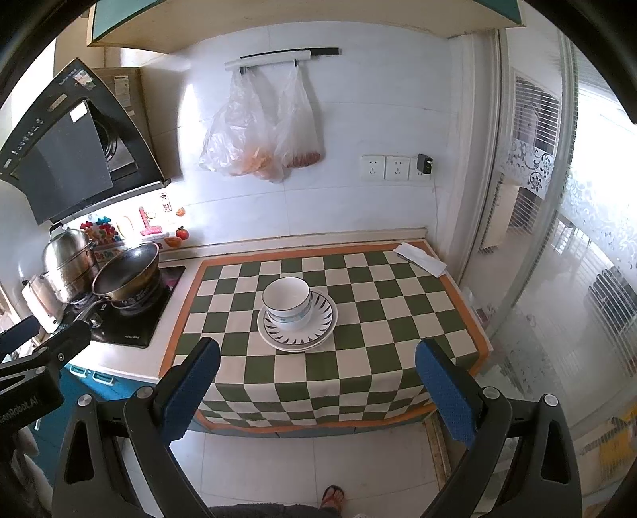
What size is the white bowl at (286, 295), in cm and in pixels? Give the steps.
Actual size ≈ 11.2 cm
Edges: (262, 300), (309, 294)
Apparent size = √((309 − 262)² + (300 − 294)²) = 47 px
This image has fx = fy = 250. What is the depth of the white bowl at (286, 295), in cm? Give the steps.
Depth = focal length × actual size / apparent size = 250 × 11.2 / 47 = 59.6 cm
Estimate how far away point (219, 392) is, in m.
0.53
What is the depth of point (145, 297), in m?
0.71
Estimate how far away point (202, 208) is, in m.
0.84
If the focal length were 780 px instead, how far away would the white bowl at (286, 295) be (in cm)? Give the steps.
Depth = focal length × actual size / apparent size = 780 × 11.2 / 47 = 185.9 cm
